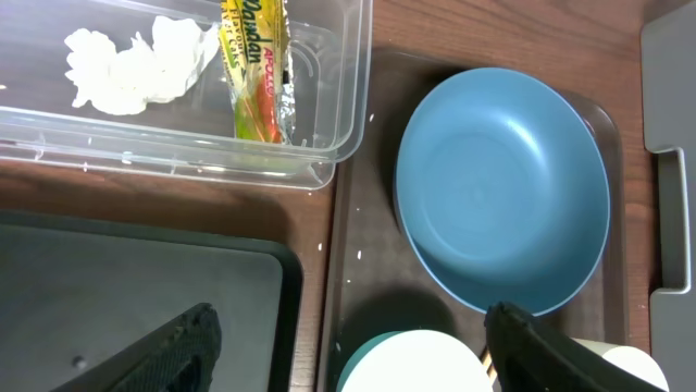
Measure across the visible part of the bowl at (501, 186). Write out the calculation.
Actual size ≈ 18.6 cm
Edge pixels: (396, 184), (608, 197)
Apparent size = √((608 − 396)² + (197 − 184)²) = 212 px
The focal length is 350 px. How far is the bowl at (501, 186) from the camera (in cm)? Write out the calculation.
Depth = focal length × actual size ÷ apparent size = 350 × 18.6 ÷ 212 = 30.7 cm
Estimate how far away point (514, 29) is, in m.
0.369
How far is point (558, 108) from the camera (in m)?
0.311
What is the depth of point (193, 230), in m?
0.258
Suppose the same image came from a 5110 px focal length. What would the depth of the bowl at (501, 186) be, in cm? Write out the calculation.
Depth = focal length × actual size ÷ apparent size = 5110 × 18.6 ÷ 212 = 448.3 cm
